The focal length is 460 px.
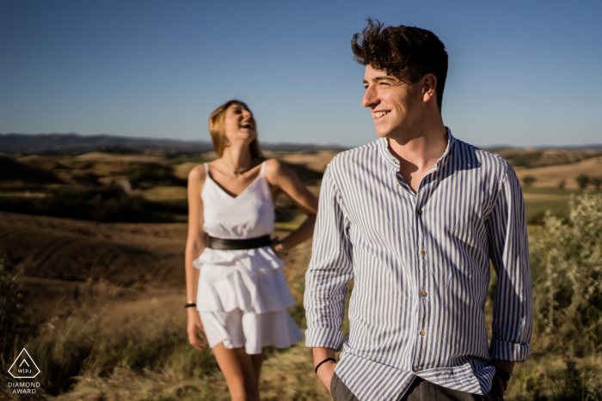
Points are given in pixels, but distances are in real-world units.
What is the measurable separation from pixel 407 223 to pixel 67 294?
506 centimetres

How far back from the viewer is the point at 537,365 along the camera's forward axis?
141 inches

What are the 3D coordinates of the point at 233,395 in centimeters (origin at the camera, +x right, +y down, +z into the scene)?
(-36, 104, 247)

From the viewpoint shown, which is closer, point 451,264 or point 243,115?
point 451,264

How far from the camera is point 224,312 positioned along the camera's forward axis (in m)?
2.55

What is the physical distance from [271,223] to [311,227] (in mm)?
312

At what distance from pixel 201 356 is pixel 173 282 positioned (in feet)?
8.52

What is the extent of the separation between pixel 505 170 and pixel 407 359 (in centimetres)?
62

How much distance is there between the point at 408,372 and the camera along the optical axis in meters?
1.31

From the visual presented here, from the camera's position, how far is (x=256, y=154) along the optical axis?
3000mm

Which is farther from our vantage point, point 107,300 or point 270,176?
point 107,300

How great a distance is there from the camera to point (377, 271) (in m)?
1.38

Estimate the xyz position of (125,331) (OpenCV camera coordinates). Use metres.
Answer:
(-1.68, 1.26, 4.44)

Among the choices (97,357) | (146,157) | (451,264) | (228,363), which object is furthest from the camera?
(146,157)

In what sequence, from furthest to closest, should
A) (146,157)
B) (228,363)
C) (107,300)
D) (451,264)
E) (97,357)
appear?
(146,157) → (107,300) → (97,357) → (228,363) → (451,264)

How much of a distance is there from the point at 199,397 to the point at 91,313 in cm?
181

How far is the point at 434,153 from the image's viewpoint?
1.46 metres

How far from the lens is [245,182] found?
2809 mm

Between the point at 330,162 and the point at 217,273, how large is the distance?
1325 millimetres

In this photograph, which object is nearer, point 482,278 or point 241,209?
point 482,278

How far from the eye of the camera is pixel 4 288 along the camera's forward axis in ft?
13.2

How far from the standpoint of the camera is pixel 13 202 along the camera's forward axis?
19.4ft

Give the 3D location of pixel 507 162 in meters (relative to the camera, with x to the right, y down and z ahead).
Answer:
(0.61, -0.11, 1.36)
